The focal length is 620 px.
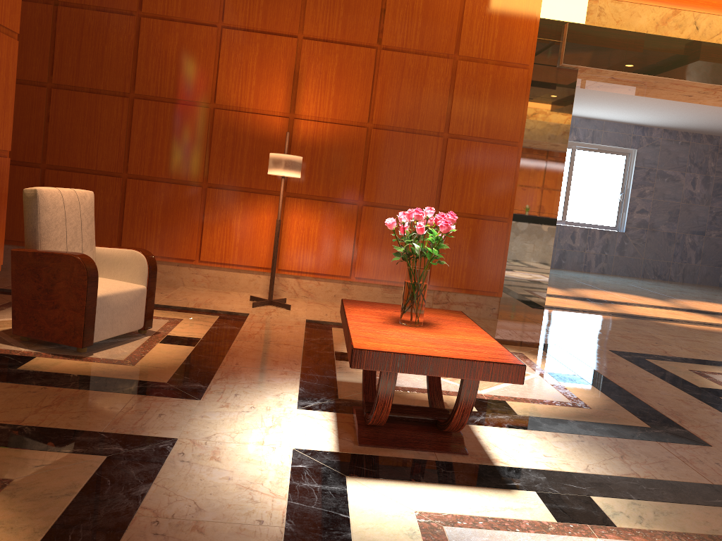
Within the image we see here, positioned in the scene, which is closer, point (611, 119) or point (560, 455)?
point (560, 455)

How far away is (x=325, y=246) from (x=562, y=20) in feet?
11.2

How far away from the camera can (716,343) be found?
22.4ft

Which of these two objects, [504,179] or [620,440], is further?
[504,179]

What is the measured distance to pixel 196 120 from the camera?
248 inches

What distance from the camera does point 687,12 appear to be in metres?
6.58

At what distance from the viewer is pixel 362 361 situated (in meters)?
2.52

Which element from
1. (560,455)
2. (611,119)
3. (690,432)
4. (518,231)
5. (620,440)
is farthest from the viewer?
(611,119)

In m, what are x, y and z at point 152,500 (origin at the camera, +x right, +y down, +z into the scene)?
(-0.73, 0.90, 2.19)

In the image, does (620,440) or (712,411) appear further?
(712,411)

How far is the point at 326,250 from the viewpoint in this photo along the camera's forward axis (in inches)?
256

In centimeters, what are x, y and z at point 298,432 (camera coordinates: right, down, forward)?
(-30, 89, 296)

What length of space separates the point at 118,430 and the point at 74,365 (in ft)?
3.21

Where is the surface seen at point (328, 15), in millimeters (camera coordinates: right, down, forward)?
(-323, -2325, 6300)

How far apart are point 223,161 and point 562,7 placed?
3852 mm

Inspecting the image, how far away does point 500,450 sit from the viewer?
303 centimetres

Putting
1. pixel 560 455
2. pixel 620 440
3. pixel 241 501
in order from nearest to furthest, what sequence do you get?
pixel 241 501
pixel 560 455
pixel 620 440

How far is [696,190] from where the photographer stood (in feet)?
47.5

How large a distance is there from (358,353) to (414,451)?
69cm

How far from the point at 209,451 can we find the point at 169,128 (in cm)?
438

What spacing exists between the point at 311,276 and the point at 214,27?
106 inches

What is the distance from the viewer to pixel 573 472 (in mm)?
2876

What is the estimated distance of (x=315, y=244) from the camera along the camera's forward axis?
6.49 metres
